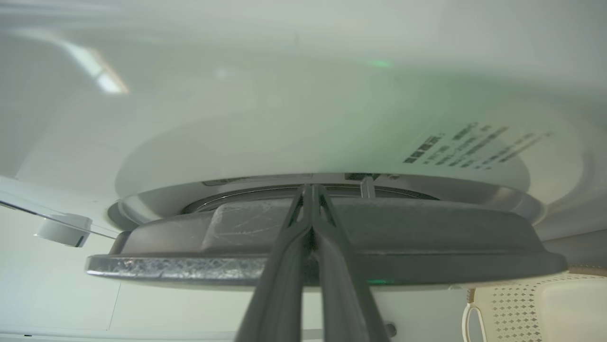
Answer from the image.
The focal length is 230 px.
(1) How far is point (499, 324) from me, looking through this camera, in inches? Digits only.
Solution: 15.4
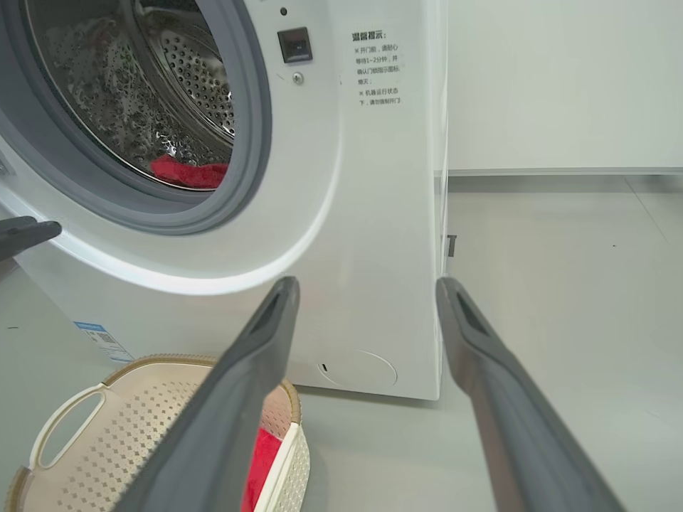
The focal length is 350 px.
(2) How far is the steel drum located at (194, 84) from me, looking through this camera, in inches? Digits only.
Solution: 25.0
